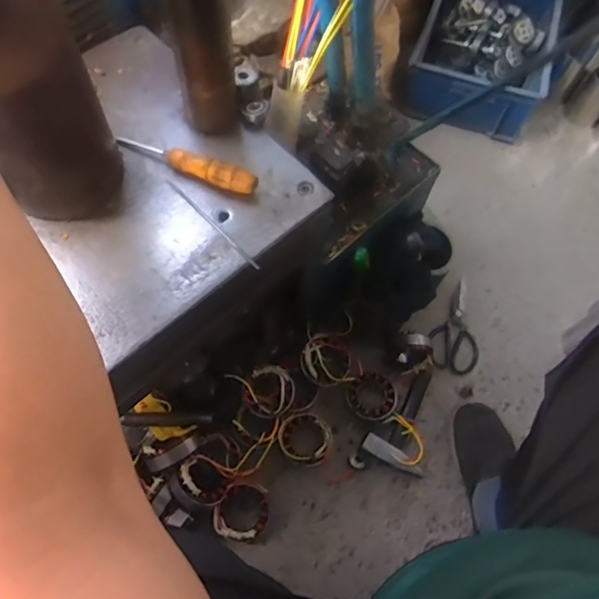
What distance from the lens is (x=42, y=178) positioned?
0.503 m

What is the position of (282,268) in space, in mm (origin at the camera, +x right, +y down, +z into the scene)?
(-26, -47, 769)

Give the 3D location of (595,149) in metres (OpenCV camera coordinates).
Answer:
(0.696, -0.353, 1.193)

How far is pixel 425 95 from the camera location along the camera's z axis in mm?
1157

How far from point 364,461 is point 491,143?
2.588ft

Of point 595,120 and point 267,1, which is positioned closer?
point 267,1

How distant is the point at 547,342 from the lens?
1026 mm

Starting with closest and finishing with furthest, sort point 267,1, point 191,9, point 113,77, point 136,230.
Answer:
point 191,9 < point 136,230 < point 113,77 < point 267,1

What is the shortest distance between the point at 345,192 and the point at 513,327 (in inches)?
18.97

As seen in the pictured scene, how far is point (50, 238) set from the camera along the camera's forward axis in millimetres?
551

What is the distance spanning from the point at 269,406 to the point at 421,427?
0.901ft

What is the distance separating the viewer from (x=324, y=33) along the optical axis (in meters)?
0.635

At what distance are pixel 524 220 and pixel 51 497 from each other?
1151mm

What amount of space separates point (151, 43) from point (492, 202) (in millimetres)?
785

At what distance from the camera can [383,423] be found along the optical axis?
0.910 metres

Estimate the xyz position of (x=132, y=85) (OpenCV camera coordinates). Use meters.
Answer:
(-0.215, -0.276, 0.655)

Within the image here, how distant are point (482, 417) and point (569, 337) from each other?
25.6cm

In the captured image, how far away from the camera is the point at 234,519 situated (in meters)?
0.835

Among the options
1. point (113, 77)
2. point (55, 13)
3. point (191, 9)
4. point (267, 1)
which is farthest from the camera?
point (267, 1)

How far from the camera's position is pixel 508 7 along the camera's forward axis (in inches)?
47.44

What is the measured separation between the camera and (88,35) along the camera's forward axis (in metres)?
0.774

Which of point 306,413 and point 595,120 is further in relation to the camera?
point 595,120

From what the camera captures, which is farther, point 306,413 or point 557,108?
point 557,108
